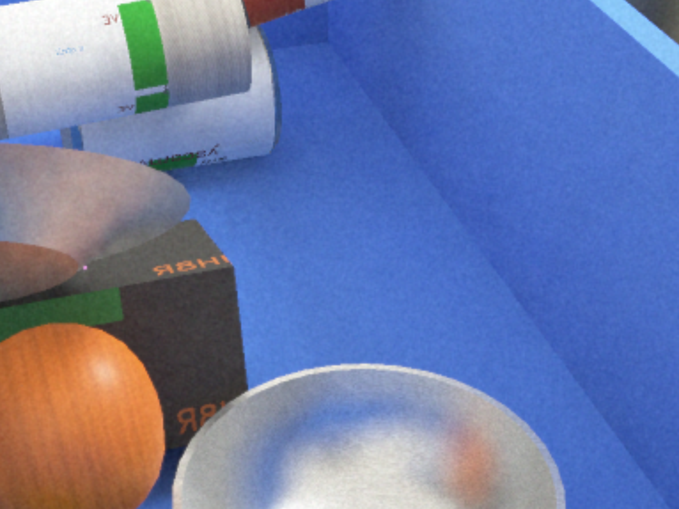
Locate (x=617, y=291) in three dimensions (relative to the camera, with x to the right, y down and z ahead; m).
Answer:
(0.110, 0.015, 0.548)

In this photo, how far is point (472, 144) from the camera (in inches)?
26.29

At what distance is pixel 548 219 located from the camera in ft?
1.963

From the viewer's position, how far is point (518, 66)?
60.0 centimetres

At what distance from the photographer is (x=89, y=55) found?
61.2cm

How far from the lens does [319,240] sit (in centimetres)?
68.8

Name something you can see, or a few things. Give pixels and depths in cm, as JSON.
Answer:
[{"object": "bottle", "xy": [16, 70], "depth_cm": 60.4}, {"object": "bowl", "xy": [360, 492], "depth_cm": 53.6}]

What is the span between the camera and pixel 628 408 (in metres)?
0.557

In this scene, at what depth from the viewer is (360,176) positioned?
2.424 ft

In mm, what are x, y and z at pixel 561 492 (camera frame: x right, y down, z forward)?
(77, 83, 483)

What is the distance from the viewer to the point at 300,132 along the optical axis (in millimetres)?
778
